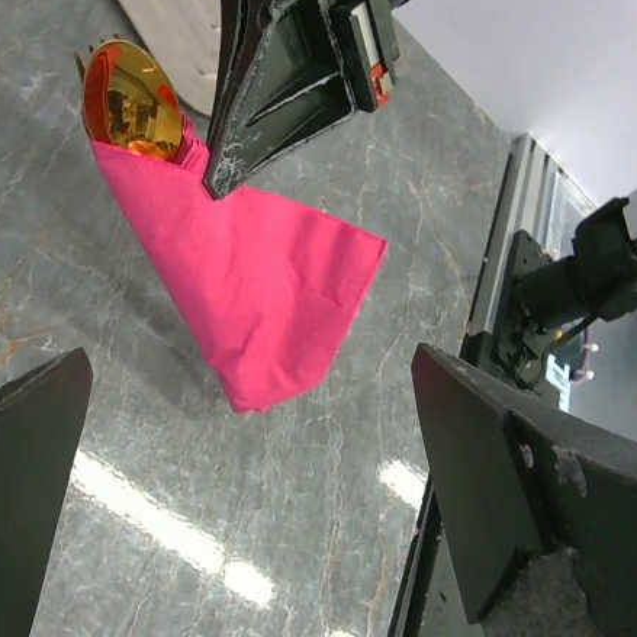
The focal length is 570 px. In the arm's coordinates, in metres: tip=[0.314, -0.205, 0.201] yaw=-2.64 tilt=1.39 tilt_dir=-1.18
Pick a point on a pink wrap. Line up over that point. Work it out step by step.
Pink wrap: at (266, 274)
Where the gripper would land: (72, 476)
Offset right in the image ≈ 0.061 m
Offset up in the image ≈ 0.088 m
Image right, in the arm's axes = (cos(yaw), sin(yaw)) = (cos(-2.64), sin(-2.64)) = (-0.877, -0.481)
Image up, in the arm's axes = (-sin(yaw), cos(yaw)) = (0.481, -0.877)
Move = offset right · image right + offset up · image up = 0.061 · (-0.877, -0.481) + 0.088 · (0.481, -0.877) = (-0.011, -0.107) m
New position = tip + move = (0.314, -0.205) + (-0.011, -0.107) = (0.303, -0.312) m
Length of the move = √((-0.011)² + (-0.107)²) = 0.108 m
Lined up to begin with (within 0.02 m)? 0.108 ≥ 0.02, so no
